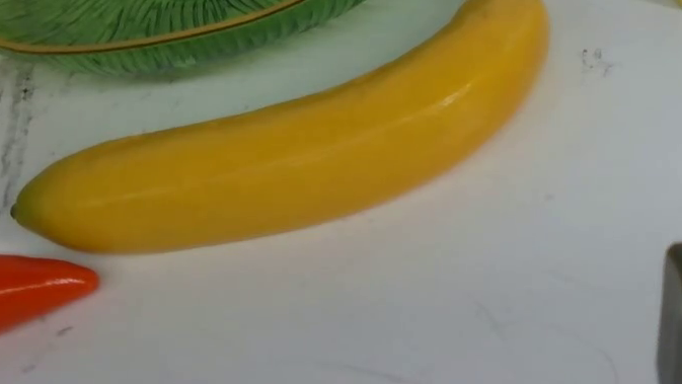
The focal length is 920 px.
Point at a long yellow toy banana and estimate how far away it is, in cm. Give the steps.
Position in the image: (268, 170)
Opposite edges: (82, 249), (548, 20)
Size in the image = √((548 - 82)² + (249 - 20)²) = 519 px
Real size ≈ 16.1 cm
Distance = focal length × real size / size in the image = 920 × 16.1 / 519 = 28.5 cm
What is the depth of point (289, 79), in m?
0.337
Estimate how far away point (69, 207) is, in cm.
27.4
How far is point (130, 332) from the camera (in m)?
0.269
